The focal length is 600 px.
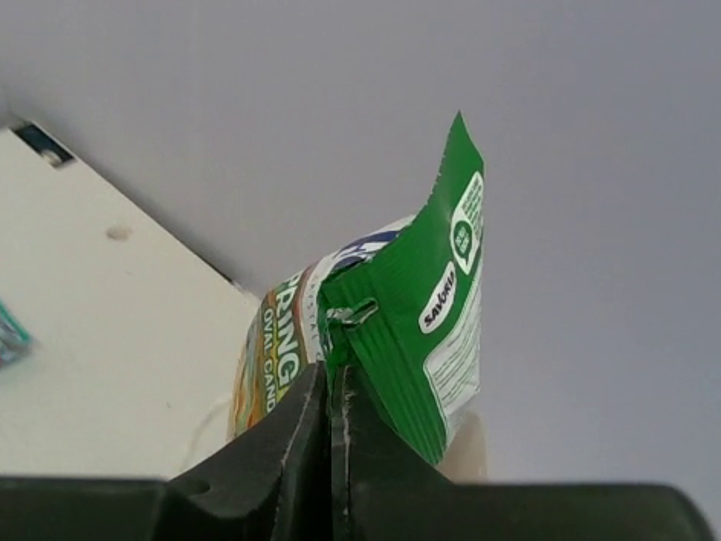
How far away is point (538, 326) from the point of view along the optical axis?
1.667 feet

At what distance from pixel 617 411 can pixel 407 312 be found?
1.398ft

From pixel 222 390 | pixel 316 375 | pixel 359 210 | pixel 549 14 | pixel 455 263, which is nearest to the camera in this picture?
pixel 316 375

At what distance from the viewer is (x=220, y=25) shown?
0.562 m

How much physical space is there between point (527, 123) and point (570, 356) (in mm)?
201

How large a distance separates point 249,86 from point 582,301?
0.361 m

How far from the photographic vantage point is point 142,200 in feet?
2.705

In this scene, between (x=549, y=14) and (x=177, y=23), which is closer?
(x=549, y=14)

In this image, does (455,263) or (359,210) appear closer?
(455,263)

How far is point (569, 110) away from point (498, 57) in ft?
0.198

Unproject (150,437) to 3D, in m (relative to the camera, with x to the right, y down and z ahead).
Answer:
(-0.217, 0.172, 0.603)

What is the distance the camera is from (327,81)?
519 millimetres

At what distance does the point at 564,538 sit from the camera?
0.031 metres

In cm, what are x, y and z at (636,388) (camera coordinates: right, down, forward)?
(22.2, 9.5, 47.6)

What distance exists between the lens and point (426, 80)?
1.510ft

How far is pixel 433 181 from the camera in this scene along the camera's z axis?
504 millimetres

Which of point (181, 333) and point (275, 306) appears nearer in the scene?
point (275, 306)

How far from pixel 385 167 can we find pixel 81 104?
0.481 metres

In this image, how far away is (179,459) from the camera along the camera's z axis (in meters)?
0.594

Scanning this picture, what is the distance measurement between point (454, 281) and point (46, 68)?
0.815 m

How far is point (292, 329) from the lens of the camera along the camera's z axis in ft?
0.534

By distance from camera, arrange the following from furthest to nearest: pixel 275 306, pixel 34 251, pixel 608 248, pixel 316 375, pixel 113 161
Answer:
pixel 113 161 → pixel 34 251 → pixel 608 248 → pixel 275 306 → pixel 316 375

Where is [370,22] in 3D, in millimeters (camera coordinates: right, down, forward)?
(7, -187, 466)
